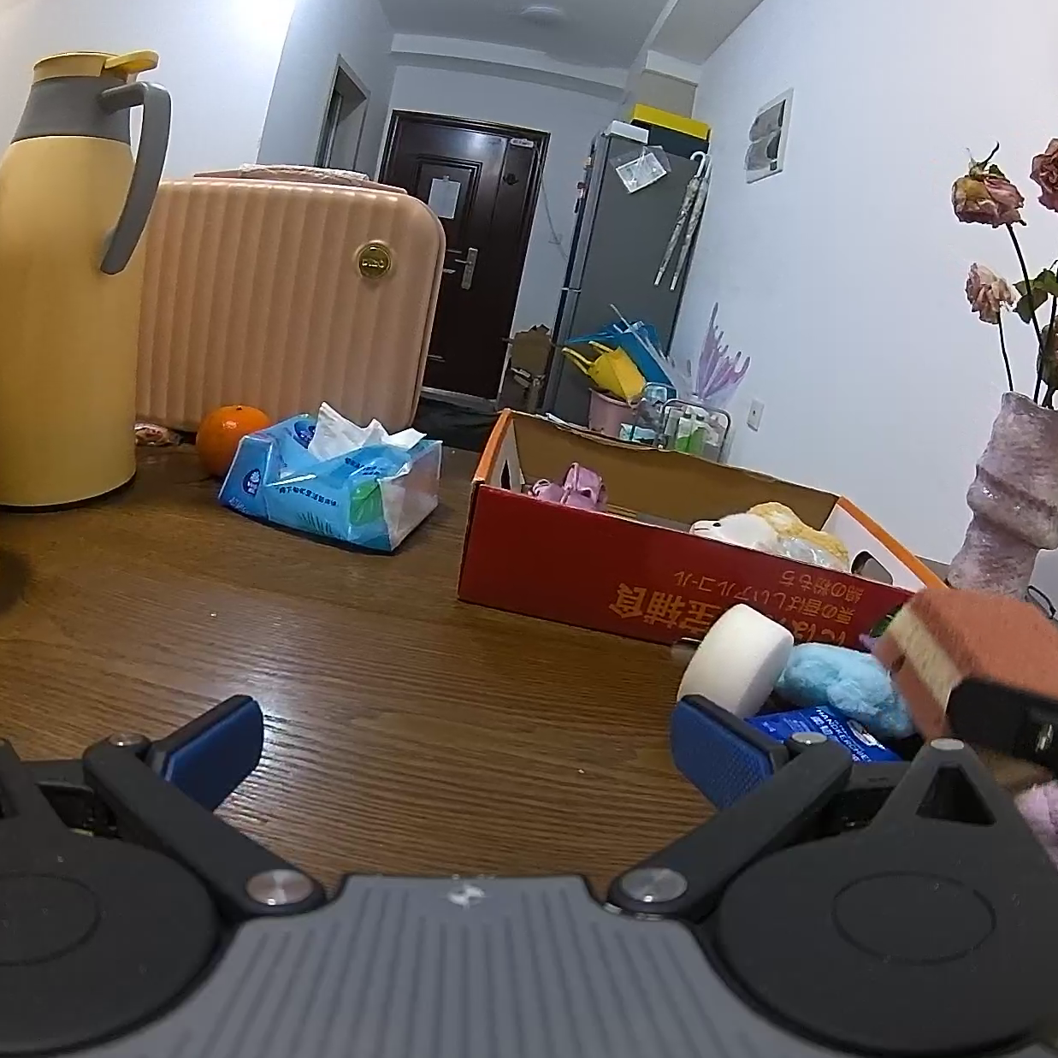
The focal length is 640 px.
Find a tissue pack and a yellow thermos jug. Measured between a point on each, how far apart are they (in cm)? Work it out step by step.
Tissue pack: at (335, 481), depth ≈ 40.4 cm
Yellow thermos jug: at (55, 288), depth ≈ 31.2 cm
Offset in the image plane ≈ 20.7 cm
Depth offset = 40.4 - 31.2 = 9.2 cm
Total distance = sqrt(offset in the image plane^2 + depth offset^2) = sqrt(20.7^2 + 9.2^2) = 22.7 cm
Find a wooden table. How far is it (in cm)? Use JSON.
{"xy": [299, 657], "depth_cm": 29.1}
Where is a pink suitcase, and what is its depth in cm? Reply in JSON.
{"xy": [291, 296], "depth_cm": 48.2}
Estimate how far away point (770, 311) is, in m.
1.82
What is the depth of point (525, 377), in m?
4.16
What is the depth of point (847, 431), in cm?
130.9
